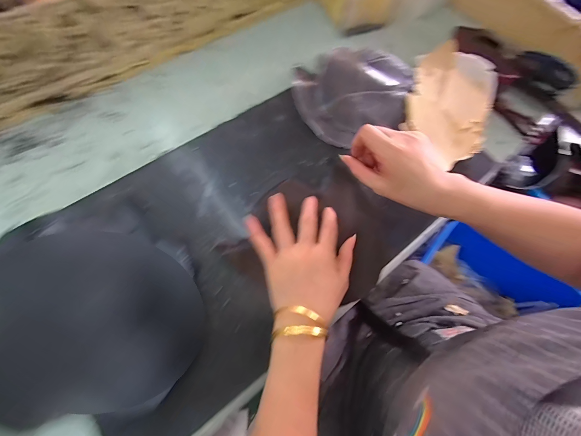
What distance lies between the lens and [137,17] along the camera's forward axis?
0.393 metres

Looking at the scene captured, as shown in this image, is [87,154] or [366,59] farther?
[366,59]

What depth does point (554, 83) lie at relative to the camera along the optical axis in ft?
1.529

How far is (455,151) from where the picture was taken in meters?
0.385

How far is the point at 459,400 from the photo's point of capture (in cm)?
18.7

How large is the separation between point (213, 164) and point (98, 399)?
0.283 metres

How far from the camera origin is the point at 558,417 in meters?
0.150

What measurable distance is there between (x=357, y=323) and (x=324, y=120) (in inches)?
12.38

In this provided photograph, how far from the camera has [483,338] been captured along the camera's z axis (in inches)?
9.30

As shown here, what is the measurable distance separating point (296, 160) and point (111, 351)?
1.022ft

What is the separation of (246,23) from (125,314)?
0.557 metres

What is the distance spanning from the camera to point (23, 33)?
335 mm

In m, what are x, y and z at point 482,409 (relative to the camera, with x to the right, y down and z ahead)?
(0.125, 0.125, 0.170)

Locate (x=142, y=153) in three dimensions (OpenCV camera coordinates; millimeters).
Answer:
(-221, -96, 390)

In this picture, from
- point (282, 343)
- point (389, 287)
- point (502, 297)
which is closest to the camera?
point (282, 343)

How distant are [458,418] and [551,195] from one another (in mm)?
1533

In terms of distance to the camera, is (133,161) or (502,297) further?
(502,297)

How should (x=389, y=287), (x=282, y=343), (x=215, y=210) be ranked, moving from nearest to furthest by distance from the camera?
(x=282, y=343)
(x=215, y=210)
(x=389, y=287)

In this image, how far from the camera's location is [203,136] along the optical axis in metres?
0.372

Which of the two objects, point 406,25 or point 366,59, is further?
point 406,25

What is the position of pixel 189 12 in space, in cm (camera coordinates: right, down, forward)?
(-17.1, -34.7, 44.1)

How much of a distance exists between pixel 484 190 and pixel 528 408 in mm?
208

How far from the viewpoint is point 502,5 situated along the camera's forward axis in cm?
53.7
